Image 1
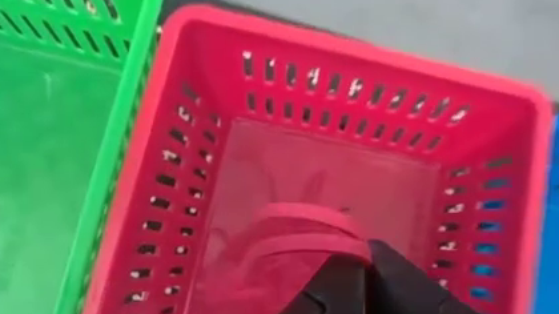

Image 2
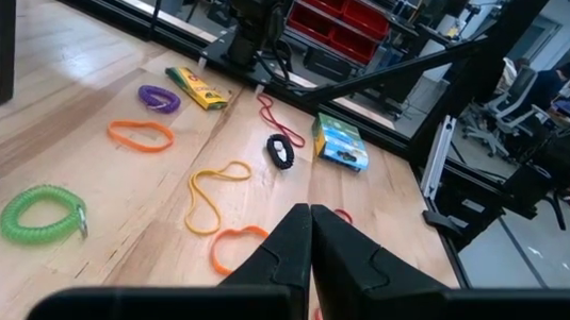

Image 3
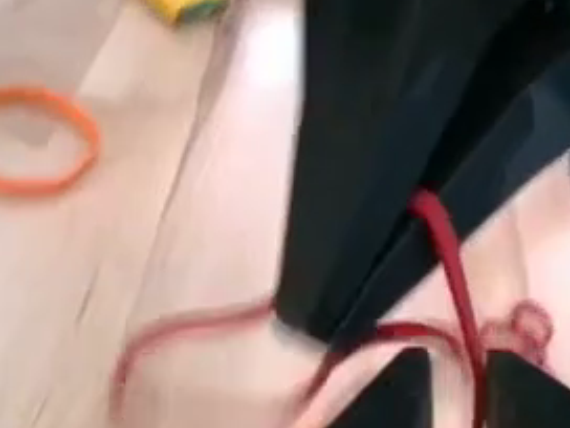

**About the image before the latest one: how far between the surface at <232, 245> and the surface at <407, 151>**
About 17.5 inches.

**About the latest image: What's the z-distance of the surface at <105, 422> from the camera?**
Depth: 8.1 inches.

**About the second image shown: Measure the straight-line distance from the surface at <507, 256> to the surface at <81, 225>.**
I get 111.2 inches.

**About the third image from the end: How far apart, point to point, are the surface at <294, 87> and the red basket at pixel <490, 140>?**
Looks like 2.7 inches.

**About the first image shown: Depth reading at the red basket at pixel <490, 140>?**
About 5.5 inches from the camera.

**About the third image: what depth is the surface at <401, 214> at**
The surface at <401, 214> sits about 4.2 inches away.

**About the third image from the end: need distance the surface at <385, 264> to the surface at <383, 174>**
That's roughly 3.4 inches.

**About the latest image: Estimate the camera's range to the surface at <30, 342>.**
It's 8.4 inches away.

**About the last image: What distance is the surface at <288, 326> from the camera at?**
Roughly 4.1 inches from the viewpoint.

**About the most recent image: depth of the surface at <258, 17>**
Estimated at 15.6 inches.

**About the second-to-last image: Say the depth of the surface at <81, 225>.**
It's roughly 9.6 inches from the lens.

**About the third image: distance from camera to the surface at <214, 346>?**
About 9.4 inches.

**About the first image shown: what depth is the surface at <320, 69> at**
The camera is 5.2 inches from the surface at <320, 69>.

